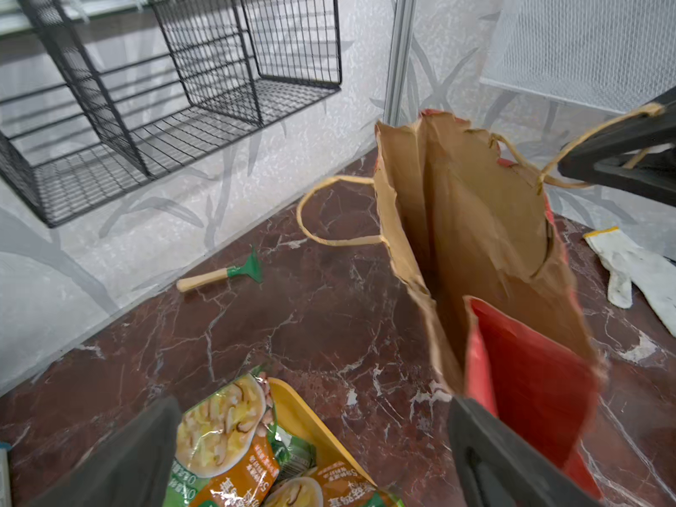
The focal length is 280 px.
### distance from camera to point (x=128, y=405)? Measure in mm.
378 mm or so.

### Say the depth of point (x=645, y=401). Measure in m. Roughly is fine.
It's 0.41 m away.

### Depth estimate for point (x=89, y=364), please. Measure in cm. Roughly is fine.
Roughly 41 cm.

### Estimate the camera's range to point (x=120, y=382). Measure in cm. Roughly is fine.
The camera is 40 cm from point (x=120, y=382).

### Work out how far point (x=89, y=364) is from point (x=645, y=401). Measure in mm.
I get 787 mm.

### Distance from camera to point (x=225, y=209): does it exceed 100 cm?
nope

